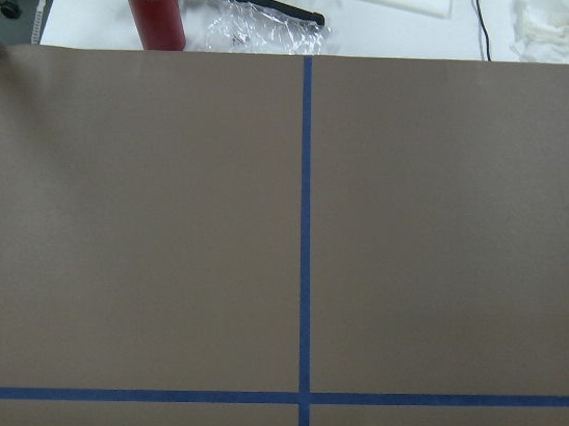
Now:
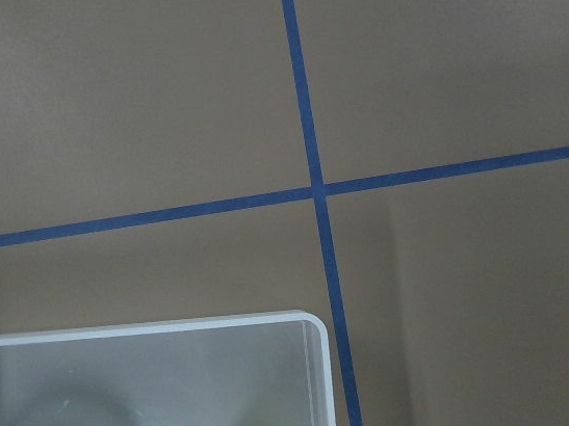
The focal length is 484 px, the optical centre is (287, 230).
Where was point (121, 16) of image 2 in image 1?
[165, 216]
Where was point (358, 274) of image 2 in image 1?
out of view
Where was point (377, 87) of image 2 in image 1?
[367, 313]
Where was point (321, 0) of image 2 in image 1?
[331, 234]
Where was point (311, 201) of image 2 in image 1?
[296, 406]
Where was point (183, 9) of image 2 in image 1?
[217, 221]
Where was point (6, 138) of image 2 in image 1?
[36, 298]
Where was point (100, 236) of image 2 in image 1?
[93, 405]
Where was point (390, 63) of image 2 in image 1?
[381, 295]
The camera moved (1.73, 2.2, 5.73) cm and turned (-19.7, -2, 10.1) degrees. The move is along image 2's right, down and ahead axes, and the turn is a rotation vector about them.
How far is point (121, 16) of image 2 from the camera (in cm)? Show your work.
In image 1: (165, 216)
Lens distortion: small
Without the rotation = (165, 216) rotated by (19.7, 2, -10.1) degrees = (160, 65)
Shift in y = 65 − 16 = 49 px
Pixels from centre = 65 − 230 = -165 px
Depth = (focal length × move down − pixels from centre × move ahead) / shift = (484 × 2.2 − (-165) × 5.73) / 49 = (1064.8 − (-945.45)) / 49 = 2010.25 / 49 = 41.0 cm
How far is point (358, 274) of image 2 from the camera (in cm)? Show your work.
In image 1: out of view, so can't triangulate
Depth by eye ≈ 38.8 cm
